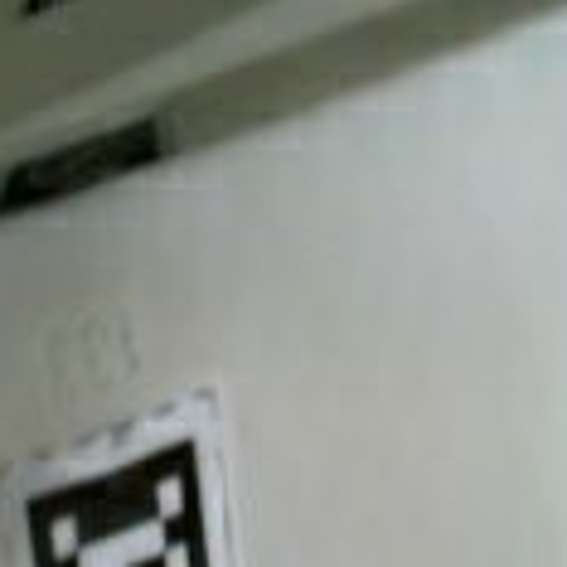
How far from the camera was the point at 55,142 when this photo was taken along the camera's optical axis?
0.098 meters

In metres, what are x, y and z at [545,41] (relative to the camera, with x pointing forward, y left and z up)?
(0.088, -0.029, 0.015)

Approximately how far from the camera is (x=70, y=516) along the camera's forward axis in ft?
0.275

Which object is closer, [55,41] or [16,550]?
[16,550]

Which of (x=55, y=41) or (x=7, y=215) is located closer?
(x=7, y=215)

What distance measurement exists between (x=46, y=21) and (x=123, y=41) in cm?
3.5

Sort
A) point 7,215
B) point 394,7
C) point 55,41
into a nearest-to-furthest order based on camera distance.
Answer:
point 7,215, point 394,7, point 55,41

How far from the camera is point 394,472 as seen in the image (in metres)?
0.091

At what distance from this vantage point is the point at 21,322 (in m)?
0.079

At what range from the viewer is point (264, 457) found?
8.7 cm

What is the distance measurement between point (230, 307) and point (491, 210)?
1.20 inches

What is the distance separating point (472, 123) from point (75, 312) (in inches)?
1.78

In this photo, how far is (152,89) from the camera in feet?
0.356

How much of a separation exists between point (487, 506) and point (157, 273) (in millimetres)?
44

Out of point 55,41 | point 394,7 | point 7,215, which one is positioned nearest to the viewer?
point 7,215

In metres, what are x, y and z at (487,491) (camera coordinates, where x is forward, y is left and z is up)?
(0.095, -0.025, -0.014)

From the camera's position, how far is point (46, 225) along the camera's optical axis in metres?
0.078

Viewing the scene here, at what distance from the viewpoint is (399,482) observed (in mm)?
92

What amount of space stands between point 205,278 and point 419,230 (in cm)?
2.4

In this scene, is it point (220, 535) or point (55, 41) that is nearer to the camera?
point (220, 535)

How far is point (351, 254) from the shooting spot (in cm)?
8.6

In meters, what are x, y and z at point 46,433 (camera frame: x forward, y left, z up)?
(0.082, 0.026, -0.009)

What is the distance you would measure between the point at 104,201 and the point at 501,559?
0.179ft
